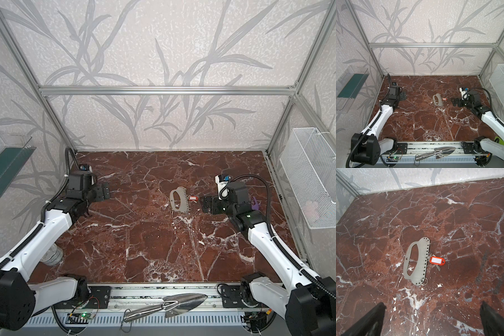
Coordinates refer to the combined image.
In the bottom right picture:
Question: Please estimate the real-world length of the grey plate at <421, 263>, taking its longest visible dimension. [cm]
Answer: My estimate is 13.5 cm.

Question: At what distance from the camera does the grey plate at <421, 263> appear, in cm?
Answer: Close to 29.7 cm.

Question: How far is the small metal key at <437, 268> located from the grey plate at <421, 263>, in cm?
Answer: approx 5.5 cm

